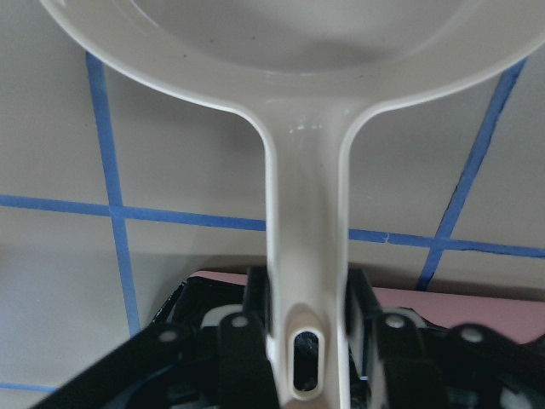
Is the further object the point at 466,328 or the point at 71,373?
the point at 71,373

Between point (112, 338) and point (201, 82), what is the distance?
0.881 feet

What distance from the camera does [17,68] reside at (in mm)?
227

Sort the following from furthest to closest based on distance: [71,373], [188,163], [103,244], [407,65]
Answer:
[71,373] → [103,244] → [188,163] → [407,65]

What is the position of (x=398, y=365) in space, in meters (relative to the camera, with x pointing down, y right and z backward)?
(0.036, 0.027, -0.088)

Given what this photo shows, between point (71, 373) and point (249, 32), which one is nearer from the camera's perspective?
point (249, 32)

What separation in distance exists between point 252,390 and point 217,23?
16.2cm

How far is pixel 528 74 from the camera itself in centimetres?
22.0

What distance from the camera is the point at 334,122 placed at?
0.490ft

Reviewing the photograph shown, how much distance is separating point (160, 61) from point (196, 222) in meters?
0.137

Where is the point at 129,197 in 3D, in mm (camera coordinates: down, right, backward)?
(-4, -100, -268)

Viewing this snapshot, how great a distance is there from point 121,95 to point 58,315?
20.4 cm

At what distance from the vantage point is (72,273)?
304 mm

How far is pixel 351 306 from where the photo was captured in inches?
5.43

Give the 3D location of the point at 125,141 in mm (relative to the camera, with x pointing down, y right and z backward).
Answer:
(-39, -94, -247)

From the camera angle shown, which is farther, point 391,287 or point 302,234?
point 391,287

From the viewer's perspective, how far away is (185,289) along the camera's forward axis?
0.279 m

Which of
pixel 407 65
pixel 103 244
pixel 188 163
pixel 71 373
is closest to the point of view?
pixel 407 65

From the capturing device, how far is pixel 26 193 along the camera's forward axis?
269 millimetres

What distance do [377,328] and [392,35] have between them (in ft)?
0.452

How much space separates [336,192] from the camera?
0.490 ft

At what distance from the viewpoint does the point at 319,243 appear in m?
0.152
